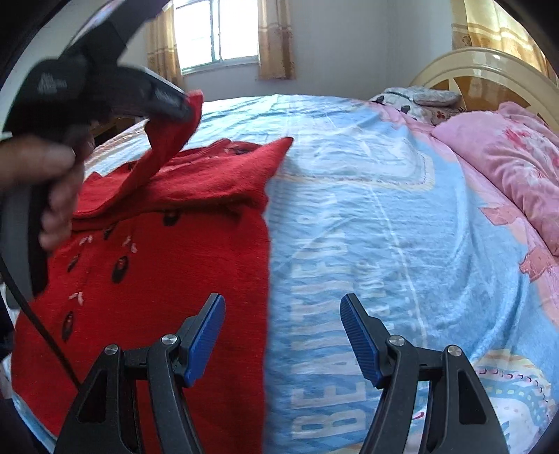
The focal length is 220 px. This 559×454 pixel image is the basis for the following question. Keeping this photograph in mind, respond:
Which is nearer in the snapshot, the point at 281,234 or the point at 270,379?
the point at 270,379

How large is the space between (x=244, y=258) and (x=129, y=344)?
11.3 cm

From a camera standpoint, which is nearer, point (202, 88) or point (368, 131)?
point (368, 131)

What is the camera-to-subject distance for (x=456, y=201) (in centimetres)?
22.7

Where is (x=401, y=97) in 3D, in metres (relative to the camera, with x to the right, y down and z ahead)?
(0.669, -0.797, 0.863)

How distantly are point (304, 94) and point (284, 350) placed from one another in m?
2.179

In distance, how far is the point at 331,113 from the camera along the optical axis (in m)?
0.604

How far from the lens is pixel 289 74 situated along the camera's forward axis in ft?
5.055

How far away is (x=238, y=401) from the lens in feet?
0.310

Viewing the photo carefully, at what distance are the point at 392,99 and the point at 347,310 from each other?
1.341 meters

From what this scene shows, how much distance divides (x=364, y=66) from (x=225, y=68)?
1358 millimetres

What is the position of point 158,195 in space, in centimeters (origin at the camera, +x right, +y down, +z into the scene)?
(-13.8, -5.0, 21.0)

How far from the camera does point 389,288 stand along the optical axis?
0.145 m

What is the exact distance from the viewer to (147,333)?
0.396 feet

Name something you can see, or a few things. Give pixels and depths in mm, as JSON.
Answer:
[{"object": "blue printed bedsheet", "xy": [367, 216], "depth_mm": 206}]

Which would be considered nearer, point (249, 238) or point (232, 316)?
point (232, 316)

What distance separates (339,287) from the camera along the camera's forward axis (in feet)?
0.486

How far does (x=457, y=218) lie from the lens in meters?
0.200
